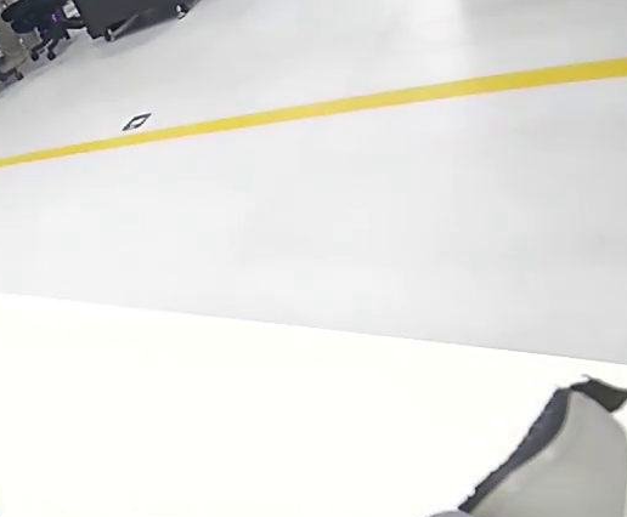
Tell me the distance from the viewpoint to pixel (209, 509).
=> 0.36 meters
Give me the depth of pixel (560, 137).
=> 1.59 meters
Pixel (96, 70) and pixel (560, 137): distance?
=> 2.25 meters
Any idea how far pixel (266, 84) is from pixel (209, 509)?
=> 2.05 meters
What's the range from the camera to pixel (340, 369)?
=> 0.43 meters
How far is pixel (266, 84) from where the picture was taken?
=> 2.25 meters
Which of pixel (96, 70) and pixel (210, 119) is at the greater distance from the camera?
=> pixel (96, 70)
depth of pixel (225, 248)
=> 1.59 meters
